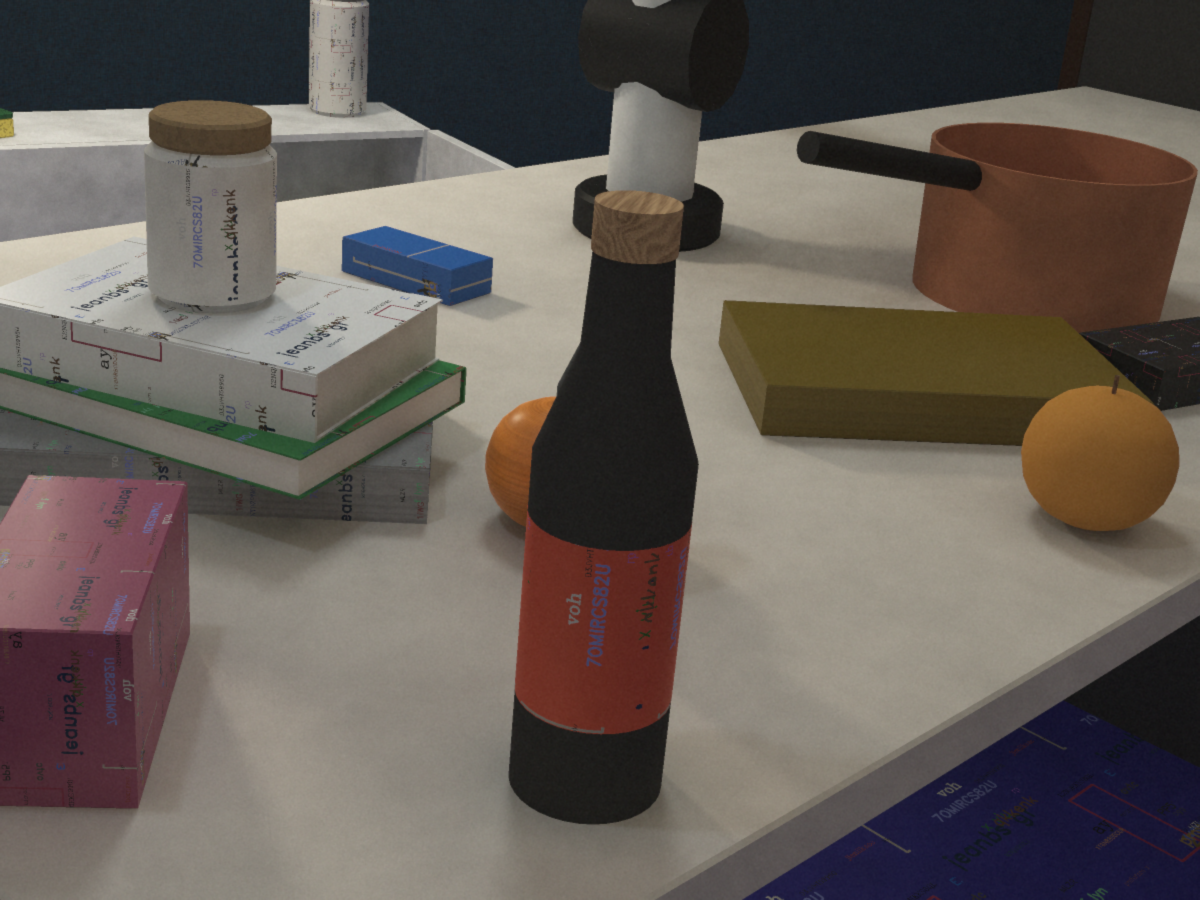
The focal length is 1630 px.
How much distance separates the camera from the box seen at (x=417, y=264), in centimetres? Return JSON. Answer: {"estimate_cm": 115.7}
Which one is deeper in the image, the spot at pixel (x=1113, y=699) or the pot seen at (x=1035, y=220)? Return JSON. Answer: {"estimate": "spot at pixel (x=1113, y=699)"}
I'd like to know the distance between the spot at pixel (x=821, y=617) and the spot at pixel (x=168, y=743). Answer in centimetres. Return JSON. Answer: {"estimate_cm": 30.9}
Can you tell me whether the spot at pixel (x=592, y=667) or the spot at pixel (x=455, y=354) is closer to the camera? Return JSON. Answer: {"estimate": "spot at pixel (x=592, y=667)"}
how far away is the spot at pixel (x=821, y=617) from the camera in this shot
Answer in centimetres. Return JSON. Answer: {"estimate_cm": 77.5}
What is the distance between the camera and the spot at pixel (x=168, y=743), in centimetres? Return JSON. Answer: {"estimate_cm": 63.6}
